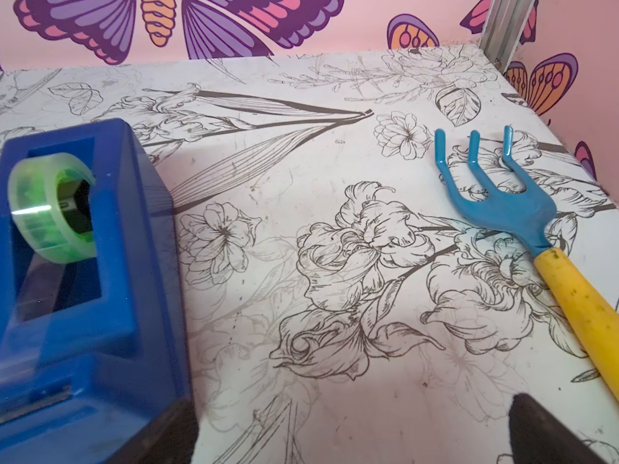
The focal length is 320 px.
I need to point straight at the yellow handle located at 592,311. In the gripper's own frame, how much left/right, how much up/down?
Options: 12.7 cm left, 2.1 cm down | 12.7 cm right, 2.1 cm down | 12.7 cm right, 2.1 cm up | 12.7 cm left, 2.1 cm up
12.7 cm right, 2.1 cm down
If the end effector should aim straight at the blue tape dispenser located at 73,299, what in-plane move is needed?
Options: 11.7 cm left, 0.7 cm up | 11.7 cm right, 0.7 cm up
11.7 cm left, 0.7 cm up
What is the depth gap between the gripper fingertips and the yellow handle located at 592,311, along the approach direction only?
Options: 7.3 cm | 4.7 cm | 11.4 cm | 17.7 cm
7.3 cm
